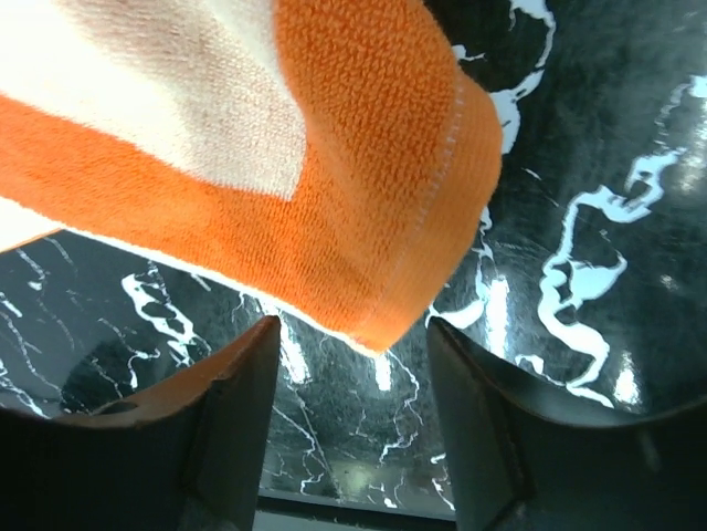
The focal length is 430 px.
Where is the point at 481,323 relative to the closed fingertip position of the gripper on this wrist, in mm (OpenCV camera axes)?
(47, 0, 9)

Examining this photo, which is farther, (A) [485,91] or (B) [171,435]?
(A) [485,91]

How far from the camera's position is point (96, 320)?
0.208 m

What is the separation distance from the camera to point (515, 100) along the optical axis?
4.16 inches

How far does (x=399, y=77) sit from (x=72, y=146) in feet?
0.337

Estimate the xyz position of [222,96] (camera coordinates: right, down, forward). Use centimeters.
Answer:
(-3.5, -4.4, 11.0)

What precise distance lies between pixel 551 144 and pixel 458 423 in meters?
0.075

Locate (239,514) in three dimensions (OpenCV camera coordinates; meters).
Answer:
(-0.027, 0.056, 0.099)

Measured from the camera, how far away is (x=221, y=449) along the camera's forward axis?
8.5cm

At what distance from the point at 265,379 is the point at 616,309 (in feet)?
0.376

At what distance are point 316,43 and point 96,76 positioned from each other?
0.064 meters

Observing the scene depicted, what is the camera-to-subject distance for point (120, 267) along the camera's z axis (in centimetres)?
17.8

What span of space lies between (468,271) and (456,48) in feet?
0.226

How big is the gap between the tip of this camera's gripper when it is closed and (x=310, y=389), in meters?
0.075

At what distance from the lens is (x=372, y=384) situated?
0.645ft

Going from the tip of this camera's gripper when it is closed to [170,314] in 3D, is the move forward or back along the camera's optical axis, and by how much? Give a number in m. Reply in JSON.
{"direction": "forward", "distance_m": 0.044}

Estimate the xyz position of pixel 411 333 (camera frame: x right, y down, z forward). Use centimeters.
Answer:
(2.1, 2.5, 16.9)

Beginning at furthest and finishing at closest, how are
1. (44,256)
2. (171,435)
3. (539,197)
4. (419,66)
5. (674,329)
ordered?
(44,256), (674,329), (539,197), (419,66), (171,435)

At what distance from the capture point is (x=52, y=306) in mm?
209

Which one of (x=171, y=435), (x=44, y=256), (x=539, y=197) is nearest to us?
(x=171, y=435)

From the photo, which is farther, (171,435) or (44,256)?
(44,256)

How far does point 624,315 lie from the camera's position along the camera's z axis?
0.466 ft

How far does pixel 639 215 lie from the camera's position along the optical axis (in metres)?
0.118

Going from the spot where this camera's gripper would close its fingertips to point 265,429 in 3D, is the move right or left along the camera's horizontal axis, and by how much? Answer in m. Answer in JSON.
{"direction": "left", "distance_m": 0.026}

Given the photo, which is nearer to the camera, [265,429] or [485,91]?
[485,91]

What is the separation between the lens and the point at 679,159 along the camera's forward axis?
10.7 centimetres

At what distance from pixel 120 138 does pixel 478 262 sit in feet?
0.376
